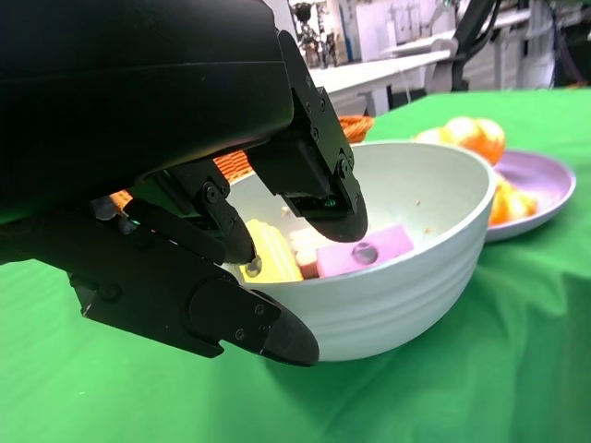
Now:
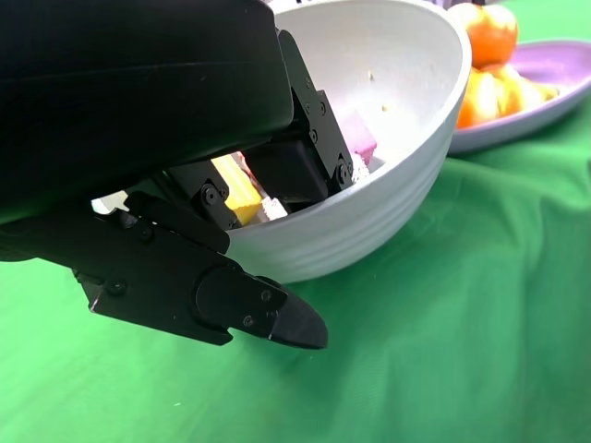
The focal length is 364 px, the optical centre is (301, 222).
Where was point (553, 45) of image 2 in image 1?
[531, 155]
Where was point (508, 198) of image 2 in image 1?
[500, 297]
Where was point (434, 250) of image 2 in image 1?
[441, 339]
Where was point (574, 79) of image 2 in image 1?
[548, 189]
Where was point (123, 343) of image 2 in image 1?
[153, 400]
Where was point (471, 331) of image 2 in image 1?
[476, 418]
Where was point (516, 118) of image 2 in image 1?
[506, 226]
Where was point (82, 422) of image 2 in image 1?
out of view
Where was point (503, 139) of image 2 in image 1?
[494, 240]
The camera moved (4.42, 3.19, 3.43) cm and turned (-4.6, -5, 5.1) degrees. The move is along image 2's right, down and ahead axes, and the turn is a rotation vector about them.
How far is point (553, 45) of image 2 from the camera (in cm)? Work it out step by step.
Match in image 1: (531, 155)
Lens distortion: small
Corrected for the turn = (531, 155) rotated by (4.6, 5, -5.1) degrees = (575, 95)
Parallax in y = 95 − 45 = 50 px
Pixels from centre = 95 − 222 = -127 px
Depth = (focal length × move down − pixels from centre × move ahead) ÷ parallax = (364 × 3.19 − (-127) × 3.43) ÷ 50 = (1161.16 − (-435.61)) ÷ 50 = 1596.77 ÷ 50 = 31.9 cm
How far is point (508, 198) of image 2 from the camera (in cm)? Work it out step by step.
Match in image 1: (500, 297)
Lens distortion: small
Corrected for the turn = (500, 297) rotated by (4.6, 5, -5.1) degrees = (546, 250)
Parallax in y = 250 − 198 = 52 px
Pixels from centre = 250 − 222 = 28 px
Depth = (focal length × move down − pixels from centre × move ahead) ÷ parallax = (364 × 3.19 − 28 × 3.43) ÷ 52 = (1161.16 − 96.04) ÷ 52 = 1065.12 ÷ 52 = 20.5 cm
